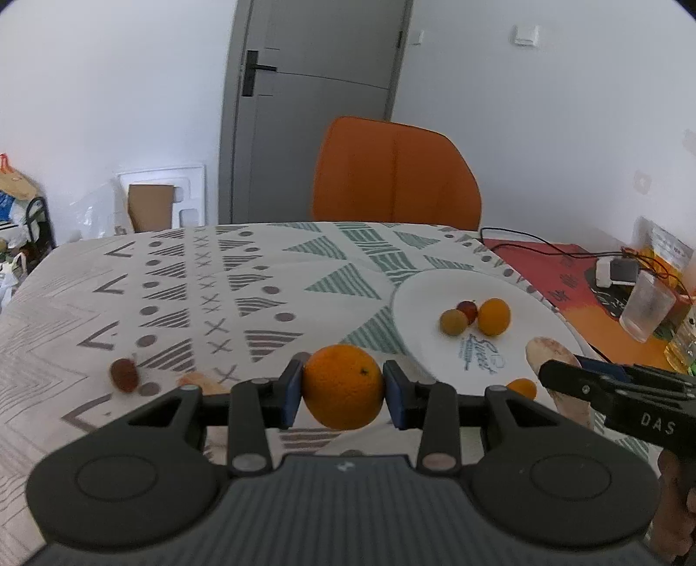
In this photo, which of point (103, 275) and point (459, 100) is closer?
point (103, 275)

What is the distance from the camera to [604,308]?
1.471 ft

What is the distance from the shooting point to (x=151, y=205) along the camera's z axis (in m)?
1.342

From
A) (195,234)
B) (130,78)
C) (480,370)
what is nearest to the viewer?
(480,370)

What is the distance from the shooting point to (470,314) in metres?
0.316

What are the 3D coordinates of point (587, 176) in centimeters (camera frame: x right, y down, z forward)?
(68.8, -32.8, 68.7)

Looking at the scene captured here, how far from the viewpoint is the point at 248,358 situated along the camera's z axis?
251 mm

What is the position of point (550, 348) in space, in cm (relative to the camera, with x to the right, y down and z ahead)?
(14.2, 4.0, 19.0)

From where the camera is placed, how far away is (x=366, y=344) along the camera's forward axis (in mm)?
283

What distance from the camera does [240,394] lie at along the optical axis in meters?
0.090

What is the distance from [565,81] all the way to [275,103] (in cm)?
125.6

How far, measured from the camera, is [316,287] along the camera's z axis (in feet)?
1.131

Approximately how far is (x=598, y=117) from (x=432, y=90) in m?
0.847

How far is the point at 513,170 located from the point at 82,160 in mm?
1891

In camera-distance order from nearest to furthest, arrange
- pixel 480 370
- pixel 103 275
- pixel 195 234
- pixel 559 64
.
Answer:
1. pixel 480 370
2. pixel 103 275
3. pixel 195 234
4. pixel 559 64

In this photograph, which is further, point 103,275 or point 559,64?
point 559,64

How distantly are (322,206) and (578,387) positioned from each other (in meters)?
0.583

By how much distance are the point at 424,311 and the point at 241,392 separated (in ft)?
0.805

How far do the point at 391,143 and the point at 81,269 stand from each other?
719 millimetres

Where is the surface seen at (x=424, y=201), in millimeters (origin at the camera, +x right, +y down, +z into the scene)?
(206, -236, 809)

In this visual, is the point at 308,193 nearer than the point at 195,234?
No

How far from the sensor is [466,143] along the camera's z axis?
1.131 metres

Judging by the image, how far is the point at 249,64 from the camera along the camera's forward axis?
3.900ft
